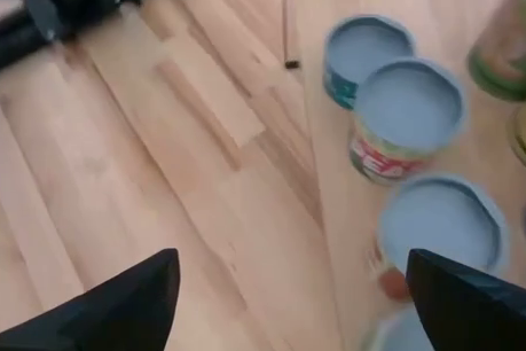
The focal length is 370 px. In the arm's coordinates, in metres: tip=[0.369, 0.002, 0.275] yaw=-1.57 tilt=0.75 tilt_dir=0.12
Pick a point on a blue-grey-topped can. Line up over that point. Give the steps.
Blue-grey-topped can: at (370, 40)
Going straight down, the gripper lands at: (307, 325)
Offset right in the picture ≈ 0.055 m
Offset up in the picture ≈ 0.188 m
Picture right, in the arm's axes = (cos(yaw), sin(yaw)) = (cos(-1.57), sin(-1.57)) = (0.001, -1.000)
Picture up, in the arm's axes = (-sin(yaw), cos(yaw)) = (1.000, 0.001)
Move = offset right · picture right + offset up · picture up = 0.055 · (0.001, -1.000) + 0.188 · (1.000, 0.001) = (0.188, -0.055) m
Target = tip + move = (0.369, 0.002) + (0.188, -0.055) = (0.557, -0.053) m
Distance to move = √(0.188² + (-0.055)²) = 0.196 m
Lined up before moving (within 0.02 m)? 0.196 ≥ 0.02, so no
